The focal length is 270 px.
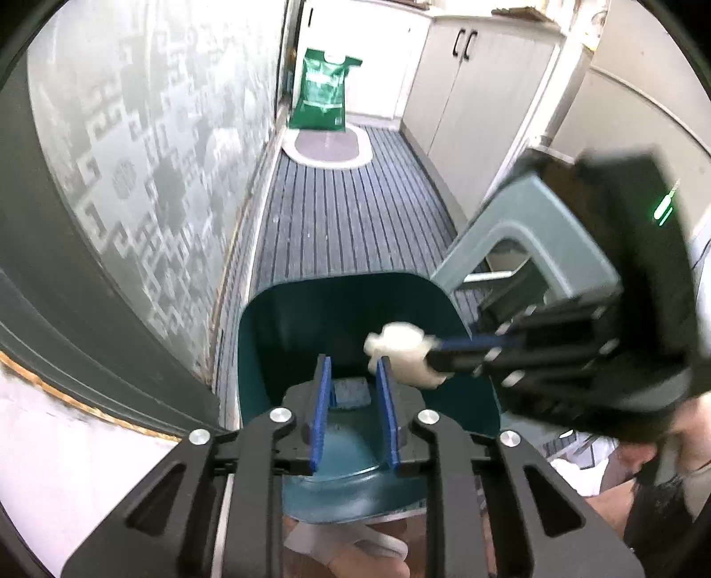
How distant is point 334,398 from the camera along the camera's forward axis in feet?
1.478

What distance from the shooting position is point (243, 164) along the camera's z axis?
47.5 centimetres

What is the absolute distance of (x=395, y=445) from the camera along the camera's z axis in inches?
2.77

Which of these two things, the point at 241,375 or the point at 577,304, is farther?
the point at 241,375

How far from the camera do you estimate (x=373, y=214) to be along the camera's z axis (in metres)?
0.798

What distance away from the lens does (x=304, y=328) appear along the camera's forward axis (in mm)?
322

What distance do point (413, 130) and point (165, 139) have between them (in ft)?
4.046

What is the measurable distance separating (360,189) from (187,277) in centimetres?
72.1

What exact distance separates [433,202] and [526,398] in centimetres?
91.9

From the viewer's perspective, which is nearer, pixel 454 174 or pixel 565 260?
pixel 565 260

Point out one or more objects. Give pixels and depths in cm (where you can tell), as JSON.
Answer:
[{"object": "dark teal bin", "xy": [310, 319], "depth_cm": 31.3}, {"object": "oval mat", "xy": [329, 148], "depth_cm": 100.9}, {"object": "grey-green plastic stool", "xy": [533, 248], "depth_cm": 22.6}, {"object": "patterned frosted glass door", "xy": [147, 156]}, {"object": "green bag", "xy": [325, 96], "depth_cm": 99.1}, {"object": "tissue", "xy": [402, 351], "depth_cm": 17.0}]

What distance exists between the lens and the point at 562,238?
0.639ft

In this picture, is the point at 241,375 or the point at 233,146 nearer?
the point at 241,375

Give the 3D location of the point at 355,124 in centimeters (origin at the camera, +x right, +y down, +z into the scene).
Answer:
(1.3, -89.4, 124.0)

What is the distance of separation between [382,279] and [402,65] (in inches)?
50.97

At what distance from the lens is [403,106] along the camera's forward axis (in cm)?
116.4

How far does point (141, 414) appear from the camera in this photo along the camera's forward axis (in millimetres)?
123

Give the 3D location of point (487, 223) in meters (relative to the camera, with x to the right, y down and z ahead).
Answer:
(0.158, -0.083, 0.286)
